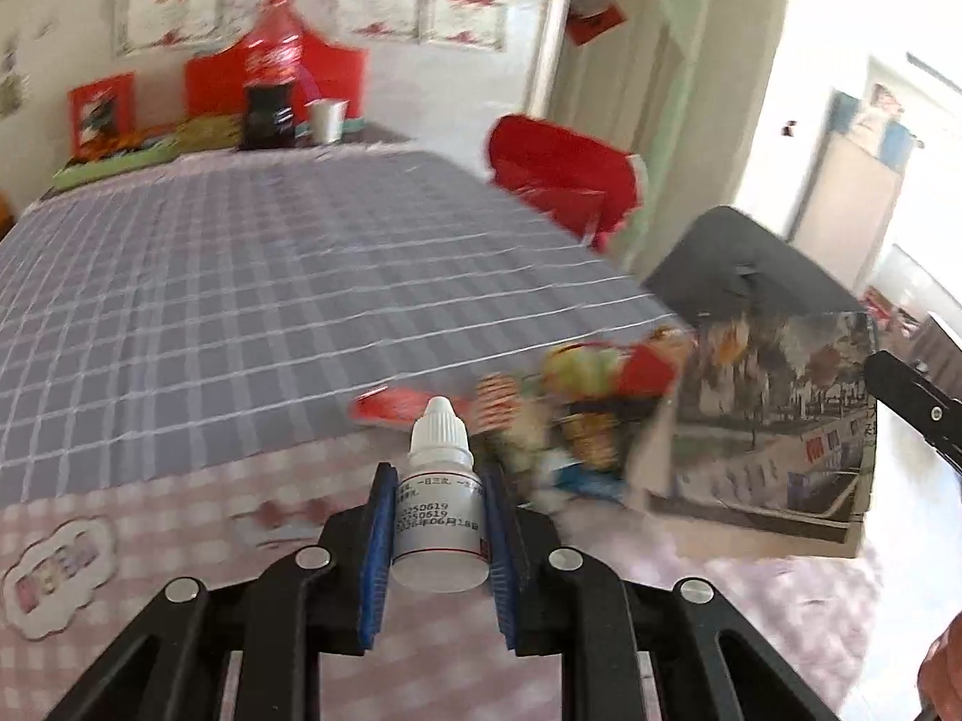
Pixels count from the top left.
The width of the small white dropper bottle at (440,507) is 2 centimeters.
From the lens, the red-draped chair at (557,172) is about 94 centimeters away.
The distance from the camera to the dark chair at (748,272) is 65 centimeters.
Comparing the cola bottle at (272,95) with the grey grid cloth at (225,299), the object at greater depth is the cola bottle.
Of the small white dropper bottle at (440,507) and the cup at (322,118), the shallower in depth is the small white dropper bottle.
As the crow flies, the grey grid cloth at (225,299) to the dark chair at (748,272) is 83 centimeters.
